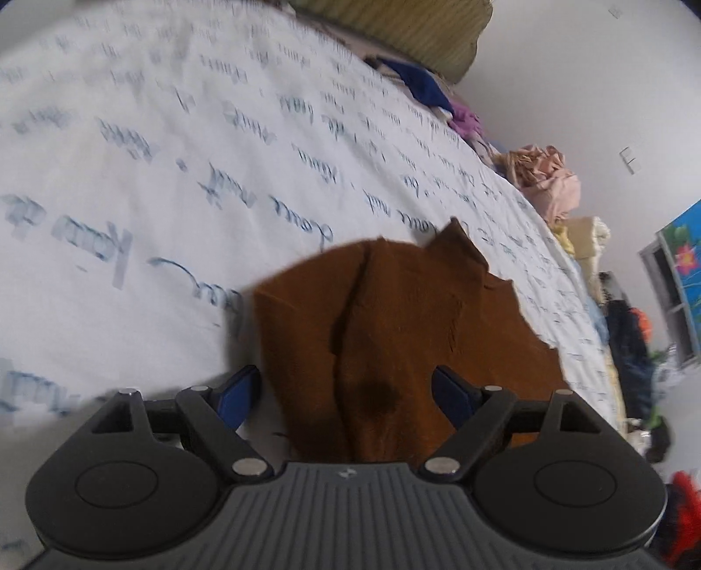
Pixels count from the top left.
The depth at the surface at 381,154 is 308 mm.
The depth at the surface at 393,213 is 293 mm.
The depth at the surface at 376,407 is 155 mm.
The depth at the surface at 135,372 is 106 mm.
The depth at the surface at 499,72 is 1641 mm.
The depth at the surface at 137,105 is 147 mm.
